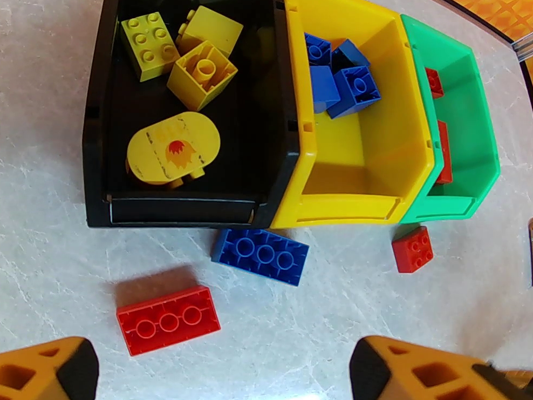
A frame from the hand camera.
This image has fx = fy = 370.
Quick check: is the yellow lego near (148, 42) on the right side of the gripper? Write 1 for yes and 0 for no.
0
To land on the red lego near (175, 318), should the blue brick near (256, 251) move up or down on screen?
down
Look at the red lego near (175, 318): is the blue brick near (256, 251) to its left or its right in the photo?
right
Which direction should the gripper move sideways to give the yellow container near (364, 164) a wide berth?
left
Considering only up and down in the image, which one takes the gripper away from the yellow lego near (148, 42)?
down
For reaching the red lego near (175, 318), does the yellow container near (364, 164) go up or down in the picture?
down
